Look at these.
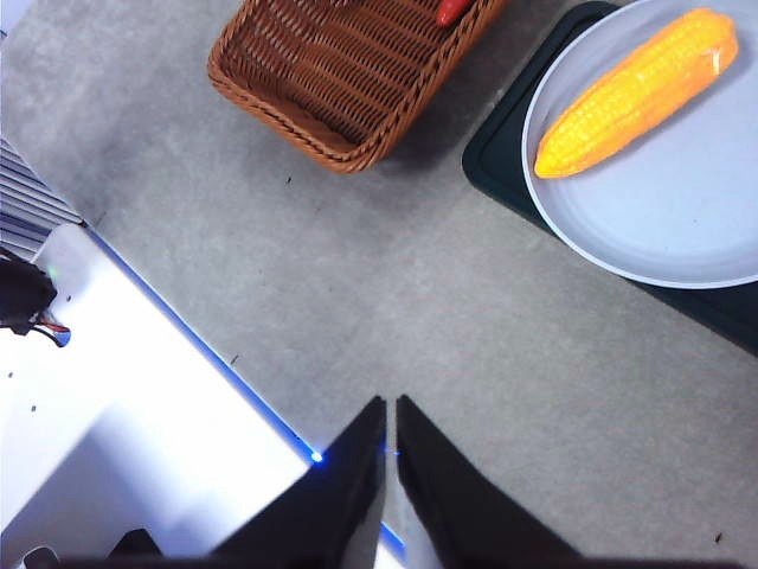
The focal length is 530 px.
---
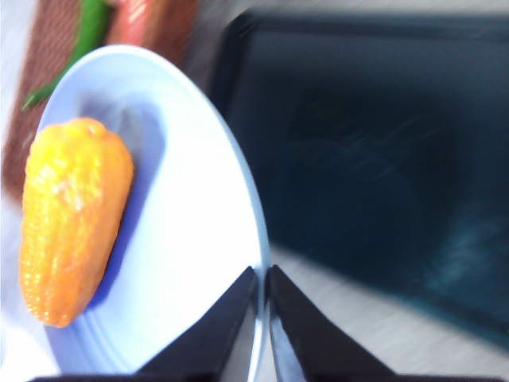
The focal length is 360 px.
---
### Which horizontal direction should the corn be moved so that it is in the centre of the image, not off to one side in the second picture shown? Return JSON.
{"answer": "right"}

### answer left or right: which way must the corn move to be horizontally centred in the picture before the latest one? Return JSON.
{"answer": "left"}

